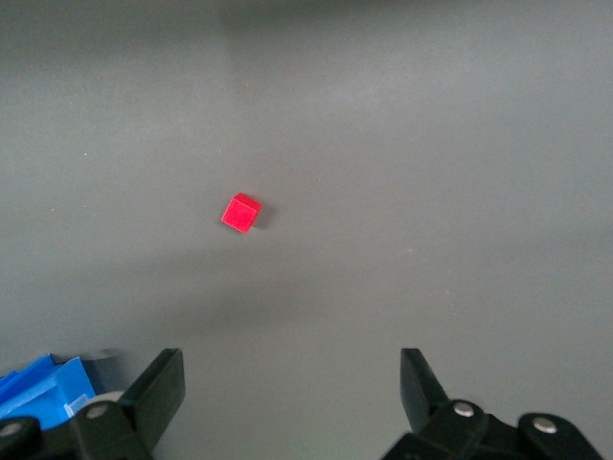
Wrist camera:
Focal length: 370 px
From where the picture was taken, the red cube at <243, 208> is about 46.5 cm away.
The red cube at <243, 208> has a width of 3.6 cm.
